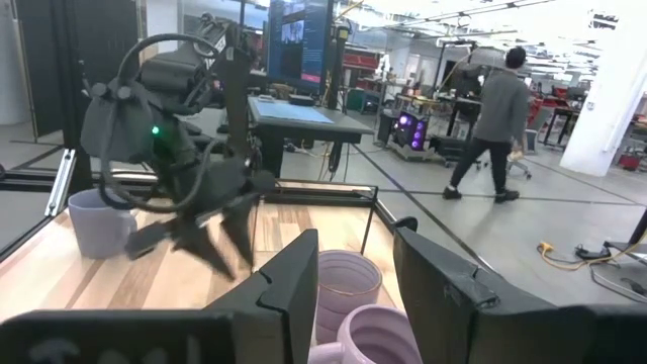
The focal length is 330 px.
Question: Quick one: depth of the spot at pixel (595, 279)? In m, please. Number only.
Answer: 2.328

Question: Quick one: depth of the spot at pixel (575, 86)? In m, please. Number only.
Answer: 5.006

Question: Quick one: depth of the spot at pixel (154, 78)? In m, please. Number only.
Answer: 0.334

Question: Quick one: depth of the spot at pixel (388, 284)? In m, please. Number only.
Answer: 0.595

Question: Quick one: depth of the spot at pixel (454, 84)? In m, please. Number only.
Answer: 4.470

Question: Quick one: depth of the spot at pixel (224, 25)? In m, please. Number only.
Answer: 0.490

